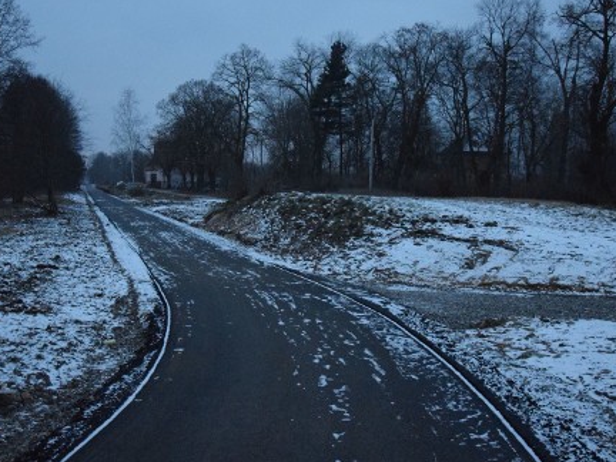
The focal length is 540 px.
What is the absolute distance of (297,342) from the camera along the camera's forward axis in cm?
921

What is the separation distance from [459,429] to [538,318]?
5.87m

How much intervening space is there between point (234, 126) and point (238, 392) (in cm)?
6477

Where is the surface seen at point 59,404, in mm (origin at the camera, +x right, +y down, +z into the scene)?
(-2995, 2082, 6505)

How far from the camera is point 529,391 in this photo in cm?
708

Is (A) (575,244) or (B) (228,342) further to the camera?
(A) (575,244)

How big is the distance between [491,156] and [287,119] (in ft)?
75.4

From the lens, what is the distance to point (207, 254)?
66.0 ft

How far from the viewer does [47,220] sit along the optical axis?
102ft

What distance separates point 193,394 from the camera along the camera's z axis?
683 cm

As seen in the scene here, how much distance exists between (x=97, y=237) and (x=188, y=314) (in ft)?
47.9

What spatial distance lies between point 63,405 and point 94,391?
53 centimetres

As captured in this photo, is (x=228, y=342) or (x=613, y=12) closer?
(x=228, y=342)

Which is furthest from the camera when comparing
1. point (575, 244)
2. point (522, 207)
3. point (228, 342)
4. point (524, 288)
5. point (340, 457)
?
point (522, 207)

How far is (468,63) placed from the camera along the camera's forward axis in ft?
170

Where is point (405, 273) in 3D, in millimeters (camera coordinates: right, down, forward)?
(2945, 1265, 16433)

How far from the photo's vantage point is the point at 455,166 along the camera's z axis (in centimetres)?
5821

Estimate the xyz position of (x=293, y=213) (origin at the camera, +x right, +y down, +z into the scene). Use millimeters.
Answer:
(-706, -839, 25262)

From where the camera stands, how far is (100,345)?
351 inches

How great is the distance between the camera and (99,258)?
1769 cm

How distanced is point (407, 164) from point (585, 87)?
20.5m

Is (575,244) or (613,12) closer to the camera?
(575,244)

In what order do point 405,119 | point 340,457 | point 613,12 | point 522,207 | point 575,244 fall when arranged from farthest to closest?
1. point 405,119
2. point 613,12
3. point 522,207
4. point 575,244
5. point 340,457
